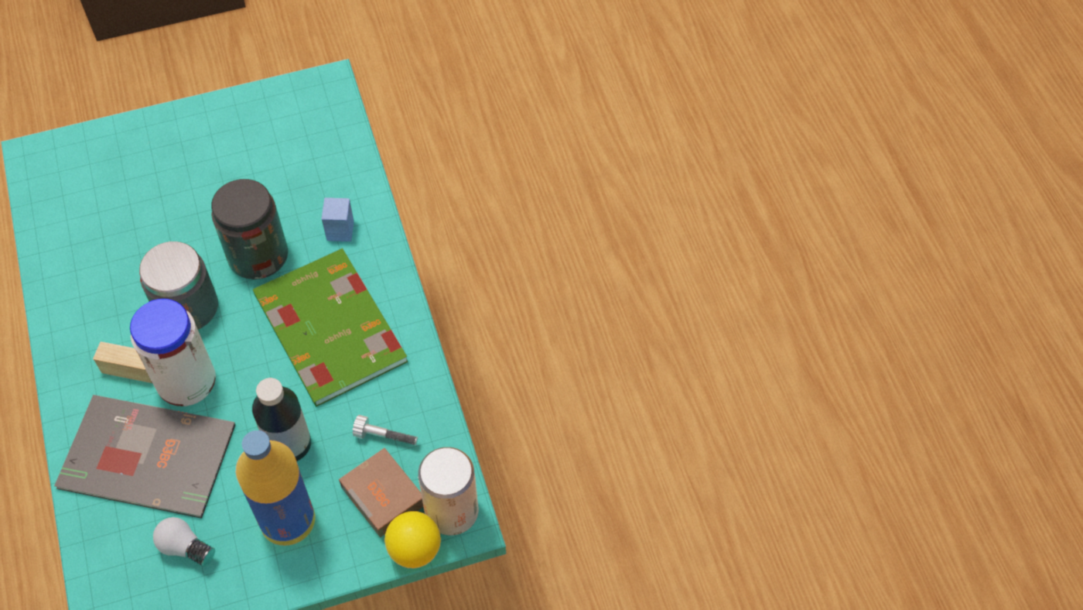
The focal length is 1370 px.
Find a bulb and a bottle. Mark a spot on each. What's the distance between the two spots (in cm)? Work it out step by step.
Bulb: at (181, 541), depth ≈ 164.3 cm
Bottle: at (275, 489), depth ≈ 154.8 cm
Offset across the image ≈ 15.0 cm
Depth offset = 164.3 − 154.8 = 9.5 cm
Distance = √(offset across the image² + depth offset²) = √(15.0² + 9.5²) = 17.8 cm
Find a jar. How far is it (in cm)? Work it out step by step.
Position in the image: (172, 352)
Edge pixels: (144, 366), (200, 338)
Size in the image = √((200 − 144)² + (366 − 338)²) = 63 px
Physical size ≈ 7.6 cm
Distance from the camera = focal length × physical size ÷ size in the image = 1370 × 7.6 ÷ 63 = 165.3 cm
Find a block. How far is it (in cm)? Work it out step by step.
Position in the image: (120, 362)
Edge pixels: (94, 356), (143, 365)
Size in the image = √((143 − 94)² + (365 − 356)²) = 50 px
Physical size ≈ 6.7 cm
Distance from the camera = focal length × physical size ÷ size in the image = 1370 × 6.7 ÷ 50 = 183.6 cm
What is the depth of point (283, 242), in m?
1.862
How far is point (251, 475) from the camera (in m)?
1.536
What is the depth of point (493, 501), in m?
2.410
